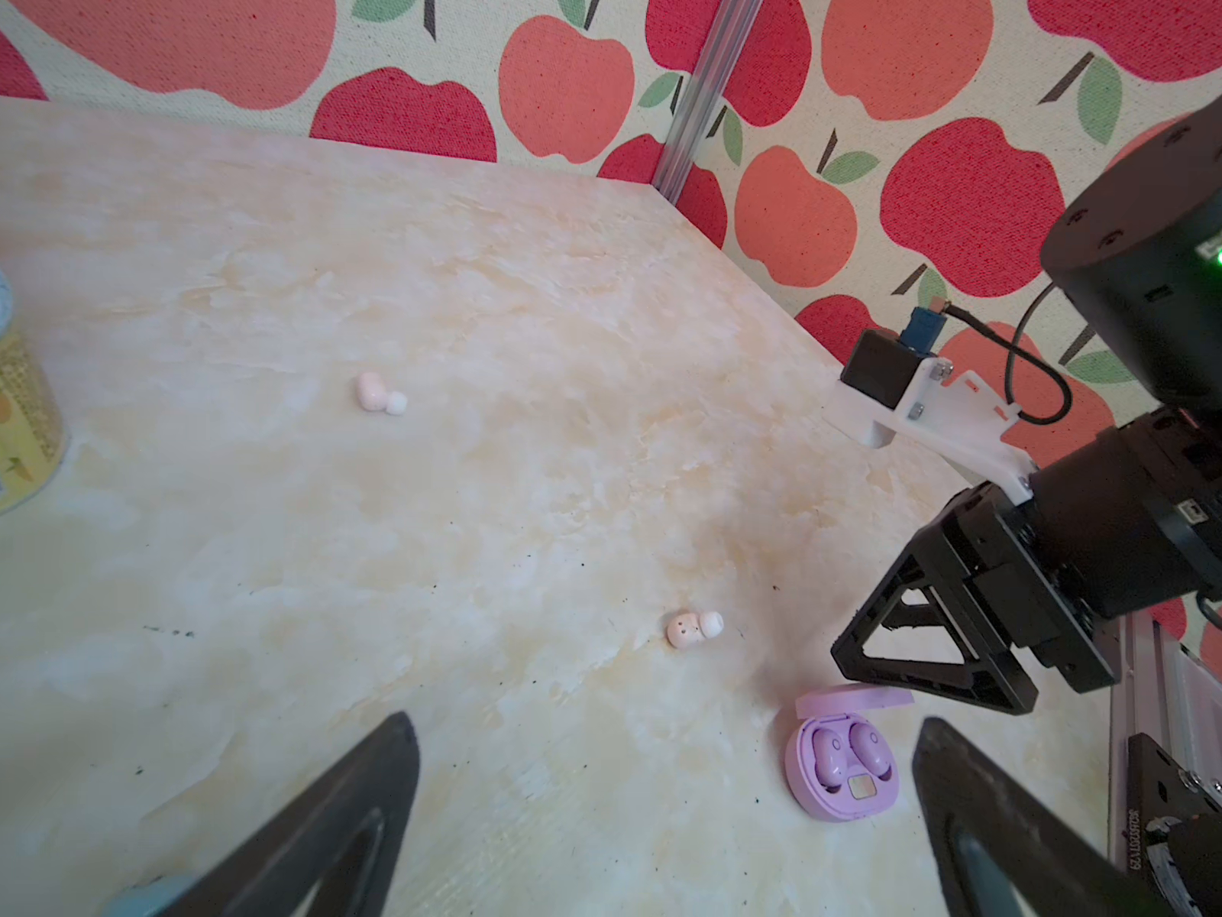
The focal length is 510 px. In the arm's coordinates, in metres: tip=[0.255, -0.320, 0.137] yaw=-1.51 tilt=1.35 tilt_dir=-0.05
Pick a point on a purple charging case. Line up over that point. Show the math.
Purple charging case: pixel (845, 765)
Going straight down, the gripper lands at: (501, 888)
Error right in the image ≈ 0.140 m
Error up in the image ≈ 0.048 m
Image right, in the arm's axes = (cos(yaw), sin(yaw)) = (cos(-1.51), sin(-1.51)) = (0.061, -0.998)
Image up, in the arm's axes = (-sin(yaw), cos(yaw)) = (0.998, 0.061)
Move = error right × image right + error up × image up = 0.140 × (0.061, -0.998) + 0.048 × (0.998, 0.061) = (0.056, -0.137) m
Goal = tip + move = (0.255, -0.320) + (0.056, -0.137) = (0.311, -0.457) m
Length of the move = √(0.056² + (-0.137)²) = 0.148 m
Already lined up (within 0.02 m)? 0.148 ≥ 0.02, so no
